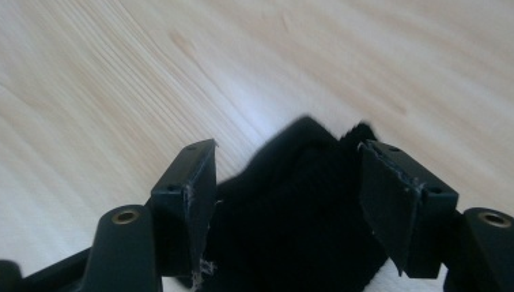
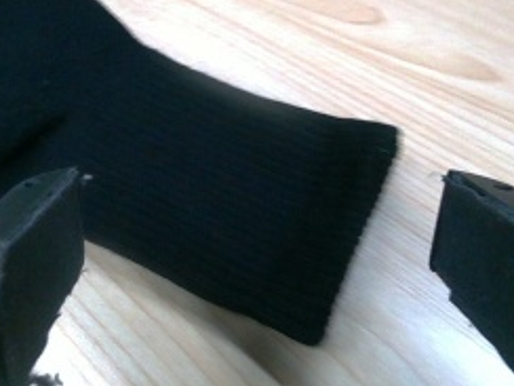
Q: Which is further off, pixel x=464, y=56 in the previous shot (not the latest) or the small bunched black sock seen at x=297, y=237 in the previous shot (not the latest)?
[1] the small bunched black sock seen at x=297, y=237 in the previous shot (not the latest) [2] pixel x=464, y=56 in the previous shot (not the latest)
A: 2
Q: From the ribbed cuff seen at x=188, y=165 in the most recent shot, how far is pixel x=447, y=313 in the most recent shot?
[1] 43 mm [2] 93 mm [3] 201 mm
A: 2
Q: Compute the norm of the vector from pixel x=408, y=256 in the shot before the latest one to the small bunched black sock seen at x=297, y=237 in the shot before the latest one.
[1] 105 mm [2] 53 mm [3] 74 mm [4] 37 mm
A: 2
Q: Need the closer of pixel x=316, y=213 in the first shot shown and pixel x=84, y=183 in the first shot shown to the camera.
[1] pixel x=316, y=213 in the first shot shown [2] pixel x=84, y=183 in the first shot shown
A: 1
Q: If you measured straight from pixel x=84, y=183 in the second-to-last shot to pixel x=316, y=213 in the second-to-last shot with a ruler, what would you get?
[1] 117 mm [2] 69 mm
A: 1
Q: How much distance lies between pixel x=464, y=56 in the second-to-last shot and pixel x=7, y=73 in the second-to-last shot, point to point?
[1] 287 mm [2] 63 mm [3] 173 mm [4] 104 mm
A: 1
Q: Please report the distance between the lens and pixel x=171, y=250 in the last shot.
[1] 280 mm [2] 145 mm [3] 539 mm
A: 2
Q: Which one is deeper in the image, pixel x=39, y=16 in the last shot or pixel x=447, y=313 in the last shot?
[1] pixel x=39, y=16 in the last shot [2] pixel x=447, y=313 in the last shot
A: 1
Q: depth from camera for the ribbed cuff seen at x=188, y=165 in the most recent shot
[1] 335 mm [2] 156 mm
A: 2
